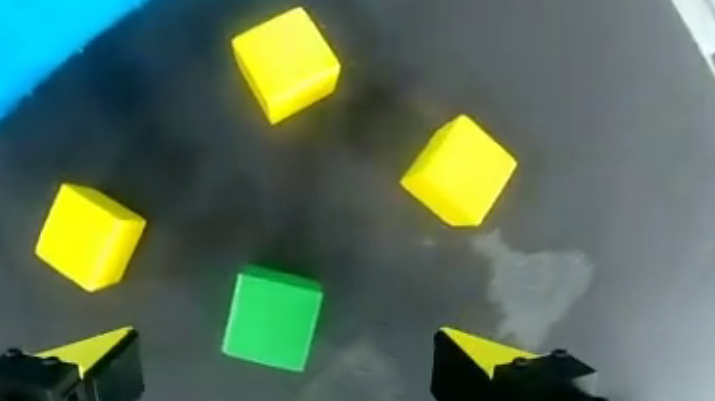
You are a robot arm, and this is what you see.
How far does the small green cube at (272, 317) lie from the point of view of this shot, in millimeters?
Close to 132 mm.
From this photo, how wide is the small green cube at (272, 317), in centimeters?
Best guess: 2.9 cm.
